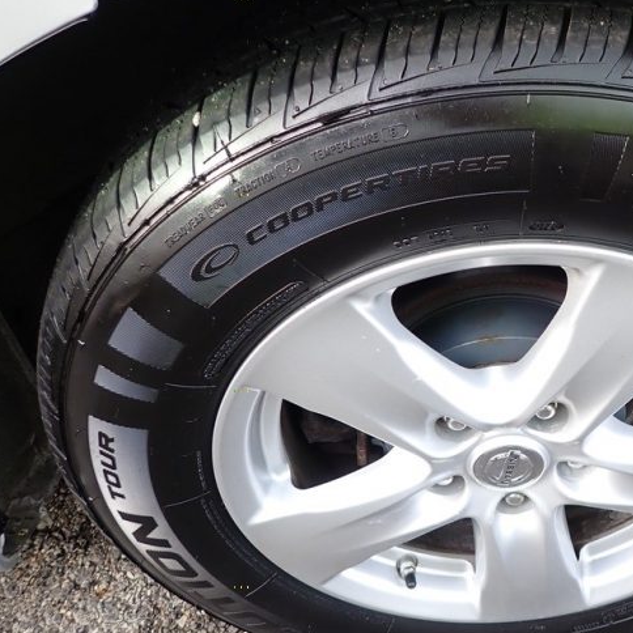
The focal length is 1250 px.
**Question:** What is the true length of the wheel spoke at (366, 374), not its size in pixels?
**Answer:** 17.0 cm

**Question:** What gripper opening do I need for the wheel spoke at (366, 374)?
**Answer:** 10.1 cm

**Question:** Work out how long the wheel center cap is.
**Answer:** 5.5 cm

